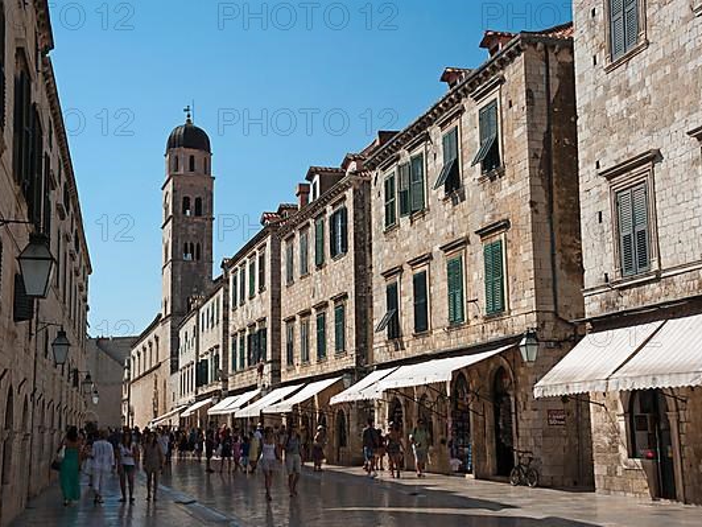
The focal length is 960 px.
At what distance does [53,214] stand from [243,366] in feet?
94.1

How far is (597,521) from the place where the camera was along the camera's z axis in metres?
14.4

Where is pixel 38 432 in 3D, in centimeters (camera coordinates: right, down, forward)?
(-711, 385, 2172)

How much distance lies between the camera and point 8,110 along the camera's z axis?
13.6m

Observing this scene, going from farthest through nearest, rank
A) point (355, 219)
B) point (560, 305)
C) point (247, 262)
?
point (247, 262)
point (355, 219)
point (560, 305)

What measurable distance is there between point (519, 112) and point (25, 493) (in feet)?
45.4

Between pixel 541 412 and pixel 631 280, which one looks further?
pixel 541 412

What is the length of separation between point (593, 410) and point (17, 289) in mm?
11178

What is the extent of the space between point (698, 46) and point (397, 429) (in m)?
15.3

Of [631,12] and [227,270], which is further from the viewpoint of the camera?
[227,270]

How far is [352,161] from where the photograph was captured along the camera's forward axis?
36.8 meters

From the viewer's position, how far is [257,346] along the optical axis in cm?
4736

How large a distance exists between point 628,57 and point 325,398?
2051cm

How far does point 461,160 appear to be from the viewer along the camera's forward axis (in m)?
25.8

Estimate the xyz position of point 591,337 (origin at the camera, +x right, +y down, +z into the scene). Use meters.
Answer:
(4.78, 1.47, 18.97)

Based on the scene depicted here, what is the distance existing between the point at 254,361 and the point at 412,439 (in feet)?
74.2

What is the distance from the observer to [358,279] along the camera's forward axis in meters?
33.9

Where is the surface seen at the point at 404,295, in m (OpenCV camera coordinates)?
(1.64, 0.97, 29.29)

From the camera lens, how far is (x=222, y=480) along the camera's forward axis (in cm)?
2889

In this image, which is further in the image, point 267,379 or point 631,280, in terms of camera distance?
point 267,379

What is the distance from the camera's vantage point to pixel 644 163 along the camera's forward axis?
692 inches

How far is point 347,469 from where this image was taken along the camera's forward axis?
3133cm

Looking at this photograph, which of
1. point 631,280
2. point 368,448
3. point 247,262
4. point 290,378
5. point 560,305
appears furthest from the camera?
point 247,262
